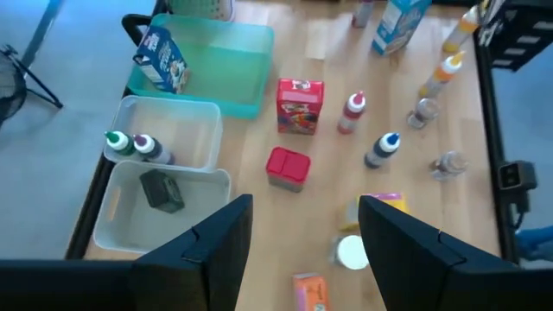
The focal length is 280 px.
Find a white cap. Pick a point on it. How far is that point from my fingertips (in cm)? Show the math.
Where the fingertips would meet: pixel (305, 207), depth ≈ 11.0 cm
White cap: pixel (350, 250), depth ≈ 37.8 cm
Forward = object depth - fingertip depth = 37.8 - 11.0 = 26.8 cm
Right of the fingertips ≈ 8.7 cm
Down from the fingertips ≈ 10.5 cm
Distance = sqrt(forward^2 + right^2 + down^2) = sqrt(26.8^2 + 8.7^2 + 10.5^2) = 30.1 cm
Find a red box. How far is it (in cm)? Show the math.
Location: (300, 93)
Edges: (276, 105), (320, 108)
Span in pixels = sqrt((320 - 276)^2 + (108 - 105)^2) = 44 px
Physical span ≈ 7.2 cm
Depth = focal length * physical span / span in pixels = 280 * 7.2 / 44 = 45.8 cm
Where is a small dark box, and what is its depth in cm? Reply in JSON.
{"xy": [160, 187], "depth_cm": 43.7}
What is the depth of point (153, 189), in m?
0.43
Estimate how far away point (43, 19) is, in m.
1.77
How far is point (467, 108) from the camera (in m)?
0.57
